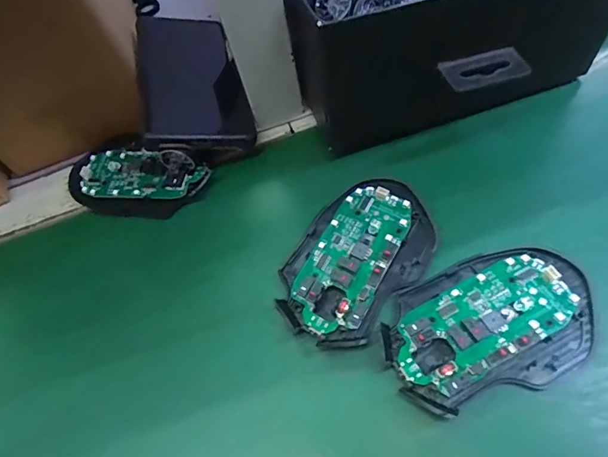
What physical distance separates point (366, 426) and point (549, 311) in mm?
116

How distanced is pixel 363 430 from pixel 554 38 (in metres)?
0.269

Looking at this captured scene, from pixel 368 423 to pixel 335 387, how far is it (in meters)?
0.026

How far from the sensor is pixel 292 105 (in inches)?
13.07

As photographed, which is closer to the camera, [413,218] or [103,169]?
[413,218]

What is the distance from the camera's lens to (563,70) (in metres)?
0.309

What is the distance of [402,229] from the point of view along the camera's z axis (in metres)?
0.274

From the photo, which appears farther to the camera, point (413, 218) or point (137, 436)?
point (137, 436)

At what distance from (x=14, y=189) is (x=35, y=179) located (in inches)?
0.75

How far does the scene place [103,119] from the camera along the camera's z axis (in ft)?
1.548

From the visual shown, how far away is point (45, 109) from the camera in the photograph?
14.83 inches

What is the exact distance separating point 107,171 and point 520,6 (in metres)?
0.307

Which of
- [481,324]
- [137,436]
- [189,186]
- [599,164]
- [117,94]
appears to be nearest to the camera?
[481,324]

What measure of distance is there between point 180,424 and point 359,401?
1.602ft

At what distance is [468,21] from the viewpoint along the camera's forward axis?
0.292 metres

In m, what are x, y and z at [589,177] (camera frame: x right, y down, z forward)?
(0.255, -0.046, 0.410)

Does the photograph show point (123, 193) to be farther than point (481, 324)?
Yes

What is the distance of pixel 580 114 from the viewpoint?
15.29 inches

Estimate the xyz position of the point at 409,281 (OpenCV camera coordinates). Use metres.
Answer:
(0.062, 0.032, 0.264)

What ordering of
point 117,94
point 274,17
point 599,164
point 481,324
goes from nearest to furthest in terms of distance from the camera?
point 481,324
point 274,17
point 599,164
point 117,94

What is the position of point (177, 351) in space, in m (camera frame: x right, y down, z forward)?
(-0.170, 0.165, 0.578)

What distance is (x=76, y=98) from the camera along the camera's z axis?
40.1 centimetres

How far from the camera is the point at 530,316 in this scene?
238 mm
